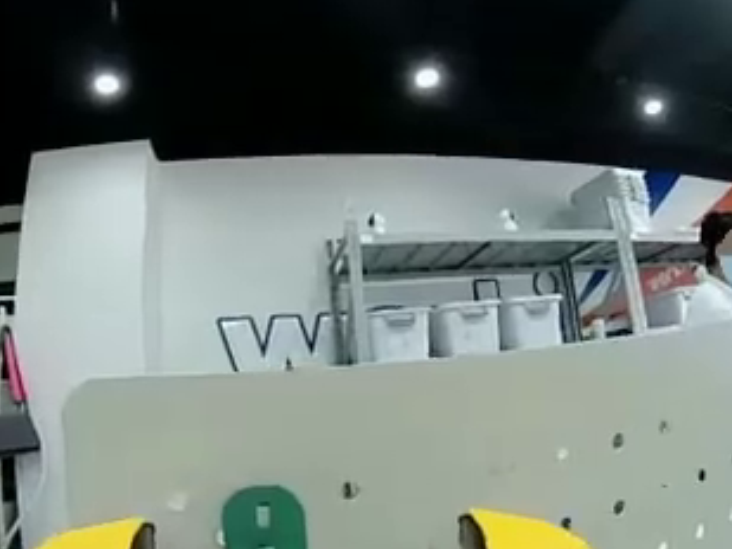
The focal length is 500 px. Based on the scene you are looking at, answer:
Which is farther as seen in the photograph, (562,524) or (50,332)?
(50,332)

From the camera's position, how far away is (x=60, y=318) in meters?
2.094

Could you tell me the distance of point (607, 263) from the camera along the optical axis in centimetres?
296.8

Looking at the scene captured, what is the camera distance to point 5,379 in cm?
187.2

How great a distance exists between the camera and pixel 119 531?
92 millimetres

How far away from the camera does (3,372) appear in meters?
1.882

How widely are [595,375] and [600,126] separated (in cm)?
382.8

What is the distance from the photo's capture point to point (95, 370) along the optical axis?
206.6cm

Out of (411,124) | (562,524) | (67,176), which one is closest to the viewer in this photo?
(562,524)

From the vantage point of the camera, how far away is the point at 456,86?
2977 millimetres

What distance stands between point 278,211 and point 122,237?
895 millimetres

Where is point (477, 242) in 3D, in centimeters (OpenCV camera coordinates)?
(53.4, -15.3, 235.4)

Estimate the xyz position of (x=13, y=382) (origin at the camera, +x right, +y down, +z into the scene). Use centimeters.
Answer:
(-163.2, 50.4, 187.5)

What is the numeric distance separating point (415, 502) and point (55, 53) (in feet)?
9.954

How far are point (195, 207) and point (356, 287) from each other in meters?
1.205

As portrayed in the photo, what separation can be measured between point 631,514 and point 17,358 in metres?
2.570

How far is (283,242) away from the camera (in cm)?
273.5

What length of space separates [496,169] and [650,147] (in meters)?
1.591

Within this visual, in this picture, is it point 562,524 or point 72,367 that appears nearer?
point 562,524

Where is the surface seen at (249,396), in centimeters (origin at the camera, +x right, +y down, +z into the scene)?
(-3.4, 3.7, 14.4)

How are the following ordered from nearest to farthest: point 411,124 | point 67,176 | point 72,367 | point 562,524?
point 562,524 < point 72,367 < point 67,176 < point 411,124

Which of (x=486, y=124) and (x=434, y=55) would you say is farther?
(x=486, y=124)

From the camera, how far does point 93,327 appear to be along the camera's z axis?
6.956 feet
